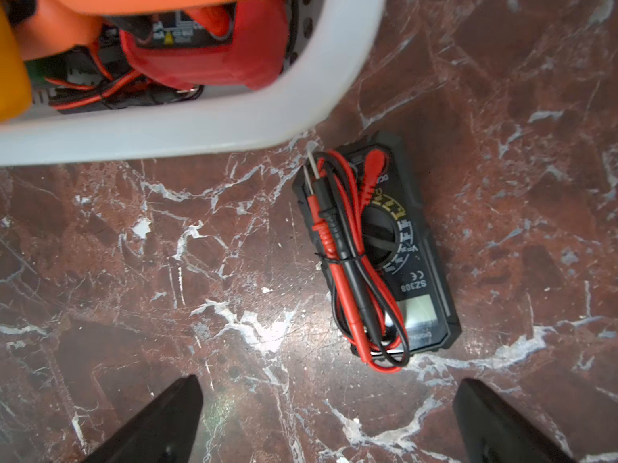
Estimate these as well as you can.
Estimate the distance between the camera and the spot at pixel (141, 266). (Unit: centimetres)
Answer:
about 24.7 centimeters
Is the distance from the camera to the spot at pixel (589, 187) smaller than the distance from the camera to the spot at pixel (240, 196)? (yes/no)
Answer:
yes
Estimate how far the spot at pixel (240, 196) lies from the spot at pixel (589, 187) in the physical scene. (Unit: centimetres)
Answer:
about 20.9 centimeters
